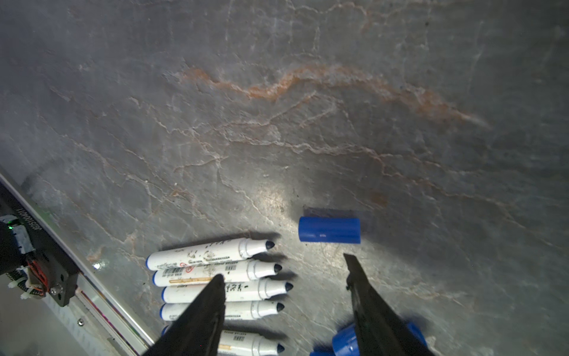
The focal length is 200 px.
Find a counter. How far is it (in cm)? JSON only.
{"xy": [277, 107], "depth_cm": 12.0}
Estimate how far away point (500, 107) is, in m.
0.086
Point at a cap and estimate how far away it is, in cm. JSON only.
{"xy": [329, 229], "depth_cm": 11.2}
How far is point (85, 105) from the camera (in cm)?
18.2
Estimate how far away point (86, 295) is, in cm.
25.1
